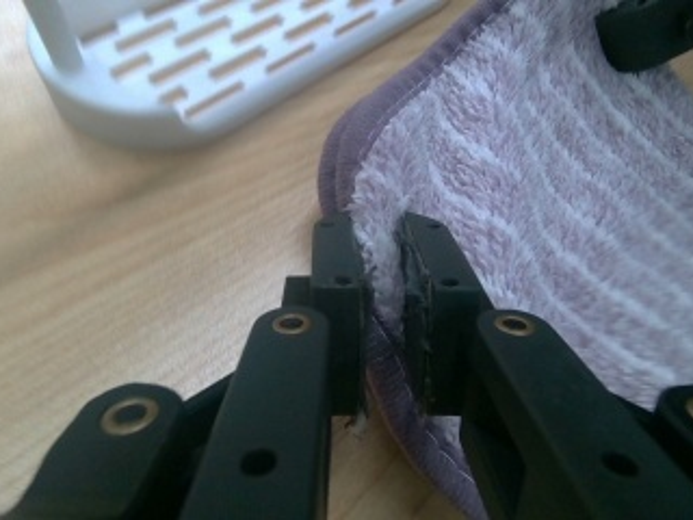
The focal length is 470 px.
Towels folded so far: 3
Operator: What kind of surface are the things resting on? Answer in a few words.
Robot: A light wood-grain surface
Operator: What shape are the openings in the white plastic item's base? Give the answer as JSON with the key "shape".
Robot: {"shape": "elongated slots"}
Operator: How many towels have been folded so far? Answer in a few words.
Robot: 3 towels
Operator: Say how far the spot at pixel (24, 466) is from the towel at (579, 204). Answer in meters. No need to be exact.
Robot: 0.16m
Operator: How far does the spot at pixel (603, 297) lie from the point of view of this shot (meters)? No need to be exact.
Robot: 0.13m
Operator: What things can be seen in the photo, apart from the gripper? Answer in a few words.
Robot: A purple-grey towel and a white slotted rack
